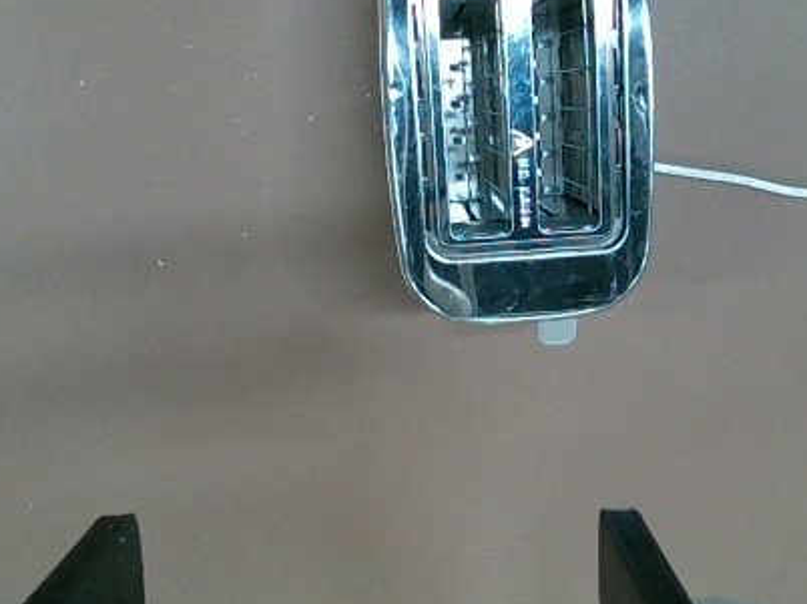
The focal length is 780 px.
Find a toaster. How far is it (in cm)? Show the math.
Location: (516, 101)
Edge pixels: (385, 108), (652, 101)
Apparent size = sqrt((652 - 385)^2 + (108 - 101)^2) = 267 px
Real size ≈ 15.3 cm
Distance = focal length * real size / apparent size = 780 * 15.3 / 267 = 44.7 cm
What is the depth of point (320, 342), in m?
0.654
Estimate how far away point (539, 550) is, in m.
0.692
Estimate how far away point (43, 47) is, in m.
0.607
